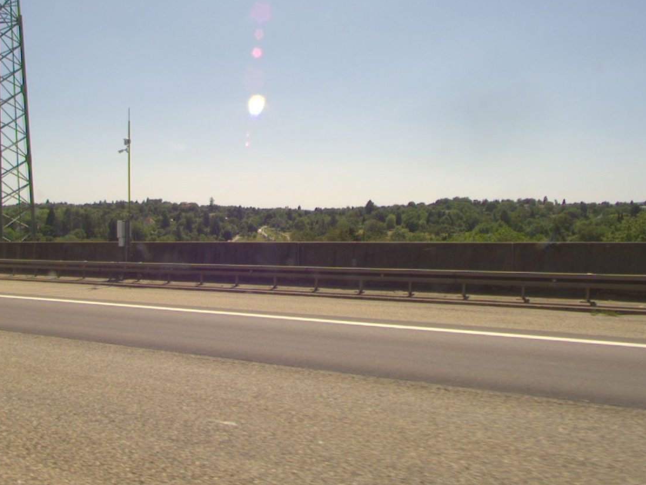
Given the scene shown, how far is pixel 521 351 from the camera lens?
342 inches

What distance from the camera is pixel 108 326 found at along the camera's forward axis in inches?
385

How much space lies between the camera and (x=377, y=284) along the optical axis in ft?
55.7

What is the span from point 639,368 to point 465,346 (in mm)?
2089

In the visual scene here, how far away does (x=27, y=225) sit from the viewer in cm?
6198

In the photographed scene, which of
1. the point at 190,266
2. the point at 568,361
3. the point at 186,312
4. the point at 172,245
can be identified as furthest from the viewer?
the point at 172,245

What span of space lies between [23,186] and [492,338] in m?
64.0

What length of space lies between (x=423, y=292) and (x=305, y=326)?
6289mm

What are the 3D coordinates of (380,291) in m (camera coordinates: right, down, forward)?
(1.53, 1.30, 16.36)

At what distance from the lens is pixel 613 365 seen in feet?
25.9

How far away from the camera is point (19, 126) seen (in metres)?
59.6

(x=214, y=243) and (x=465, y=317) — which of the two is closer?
(x=465, y=317)

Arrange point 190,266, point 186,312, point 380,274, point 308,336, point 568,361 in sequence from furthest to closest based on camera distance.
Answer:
1. point 190,266
2. point 380,274
3. point 186,312
4. point 308,336
5. point 568,361

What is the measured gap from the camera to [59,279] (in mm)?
20292

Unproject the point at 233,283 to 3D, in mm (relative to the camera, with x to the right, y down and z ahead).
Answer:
(-2927, 1285, 18443)

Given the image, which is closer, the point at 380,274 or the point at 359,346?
the point at 359,346

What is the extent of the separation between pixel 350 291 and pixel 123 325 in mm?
7845

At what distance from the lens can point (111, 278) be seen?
19.8m

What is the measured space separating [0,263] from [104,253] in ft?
15.8

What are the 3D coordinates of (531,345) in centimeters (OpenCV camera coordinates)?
(306, 147, 927)

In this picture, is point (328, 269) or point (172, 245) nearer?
point (328, 269)

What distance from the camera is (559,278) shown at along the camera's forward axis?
14.1 metres

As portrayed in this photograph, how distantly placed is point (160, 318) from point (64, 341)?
2.90 metres
